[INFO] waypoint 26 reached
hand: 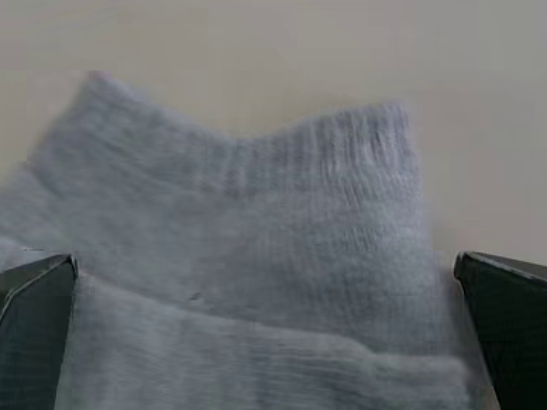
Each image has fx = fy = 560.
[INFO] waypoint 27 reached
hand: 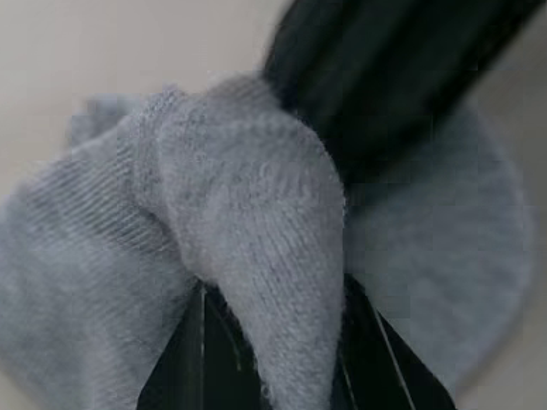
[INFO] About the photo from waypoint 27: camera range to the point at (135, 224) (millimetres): 89
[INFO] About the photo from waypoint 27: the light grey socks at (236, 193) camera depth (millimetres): 75
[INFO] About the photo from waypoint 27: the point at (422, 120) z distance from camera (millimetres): 90
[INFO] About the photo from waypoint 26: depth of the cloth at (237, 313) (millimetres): 92
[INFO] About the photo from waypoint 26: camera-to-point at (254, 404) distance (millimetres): 83
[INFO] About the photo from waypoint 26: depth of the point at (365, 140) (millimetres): 108
